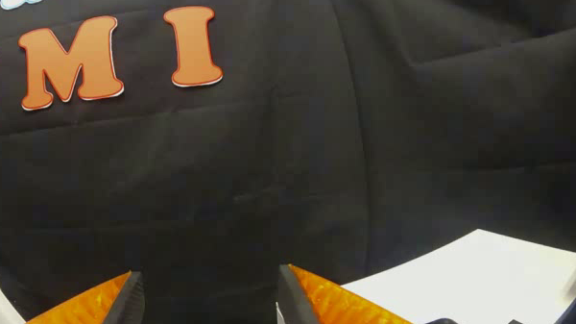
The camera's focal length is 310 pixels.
Given the surface at 450,85 and the surface at 273,243, return the one farther from the camera.

the surface at 273,243

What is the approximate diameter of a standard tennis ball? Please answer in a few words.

About 6.7 centimetres

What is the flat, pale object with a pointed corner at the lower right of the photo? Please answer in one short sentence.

It is a flat white panel or sheet.

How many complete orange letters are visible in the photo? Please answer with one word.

Two

I'd like the distance from the camera to the surface at 91,161.

91.1 centimeters

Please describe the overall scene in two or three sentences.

A large, dark fabric backdrop with visible creases fills most of the view, and decorative lettering is attached near its top. Along the bottom edge, the orange and dark fingers of a gripper extend into view. A flat, pale surface lies at the lower right.

Say how far the surface at 48,128 is from the black cloth booth wall at 182,174.

52.5 centimeters

